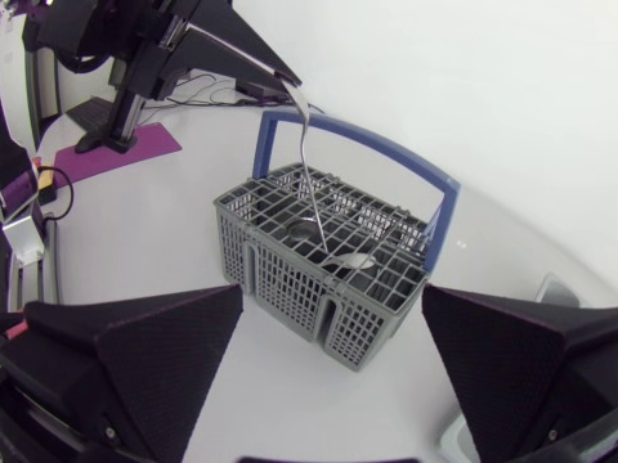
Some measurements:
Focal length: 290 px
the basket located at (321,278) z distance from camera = 24.4 centimetres
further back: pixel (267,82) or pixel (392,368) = Pixel (392,368)
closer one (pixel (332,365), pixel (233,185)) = Pixel (332,365)
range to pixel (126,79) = 12.5 centimetres
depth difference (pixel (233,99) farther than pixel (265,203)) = 73.0 centimetres
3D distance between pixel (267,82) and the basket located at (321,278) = 15.9 centimetres
